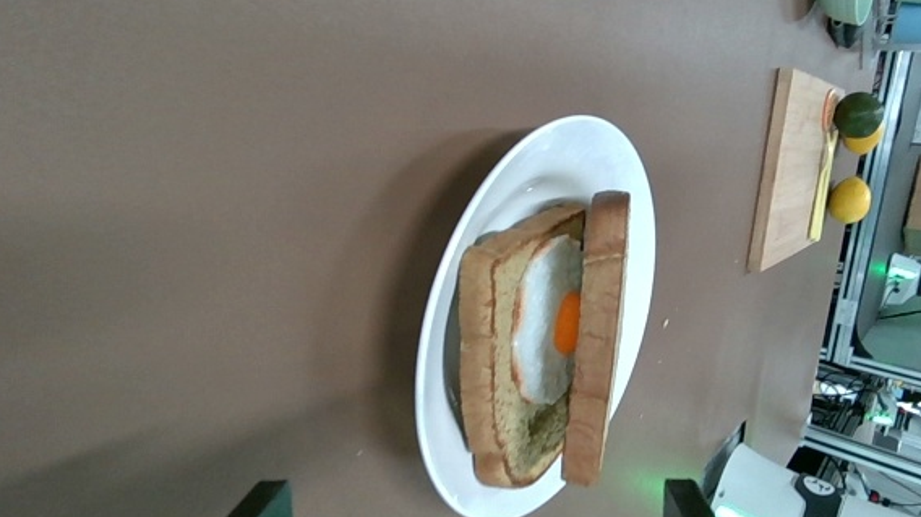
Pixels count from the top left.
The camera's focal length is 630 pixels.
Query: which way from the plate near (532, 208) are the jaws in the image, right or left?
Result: left
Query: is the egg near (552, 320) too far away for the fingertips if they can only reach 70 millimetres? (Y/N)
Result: Y
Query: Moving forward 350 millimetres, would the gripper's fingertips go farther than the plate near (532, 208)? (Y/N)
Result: Y
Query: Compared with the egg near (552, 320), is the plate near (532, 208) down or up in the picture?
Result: up
